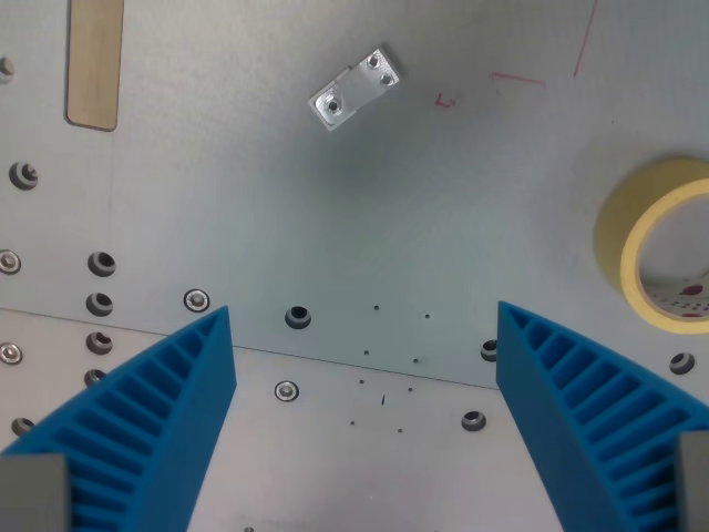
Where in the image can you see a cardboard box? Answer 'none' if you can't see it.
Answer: none
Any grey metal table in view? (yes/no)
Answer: Yes
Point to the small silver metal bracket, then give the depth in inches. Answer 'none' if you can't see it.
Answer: x=355, y=89, 15.2 inches
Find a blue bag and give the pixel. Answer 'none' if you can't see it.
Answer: none
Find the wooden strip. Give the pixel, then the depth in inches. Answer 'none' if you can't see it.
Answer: x=94, y=61, 15.8 inches
